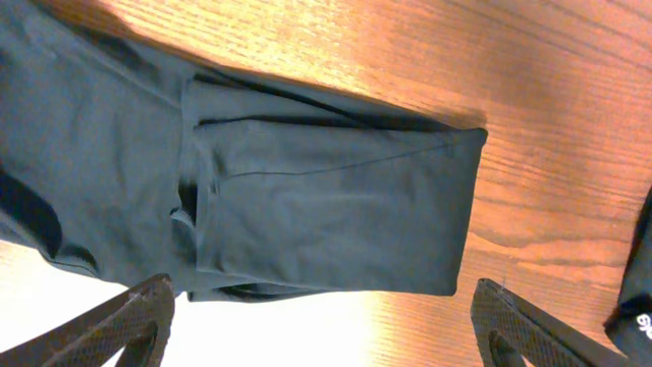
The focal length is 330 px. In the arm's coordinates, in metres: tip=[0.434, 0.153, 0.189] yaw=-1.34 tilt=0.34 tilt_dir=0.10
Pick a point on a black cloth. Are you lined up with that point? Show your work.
Black cloth: pixel (272, 189)
Where the gripper would land: (313, 203)
Error right in the picture ≈ -0.034 m
Error up in the picture ≈ 0.013 m
Picture right, in the arm's axes = (cos(yaw), sin(yaw)) = (cos(-1.34), sin(-1.34)) = (0.229, -0.973)
Picture up, in the arm's axes = (-sin(yaw), cos(yaw)) = (0.973, 0.229)
Move = error right * picture right + error up * picture up = -0.034 * (0.229, -0.973) + 0.013 * (0.973, 0.229) = (0.005, 0.036) m
Goal = tip + move = (0.434, 0.153) + (0.005, 0.036) = (0.439, 0.189) m
Distance to move = sqrt(0.005^2 + 0.036^2) = 0.036 m
Lined up (within 0.02 m)? 0.036 >= 0.02, so no
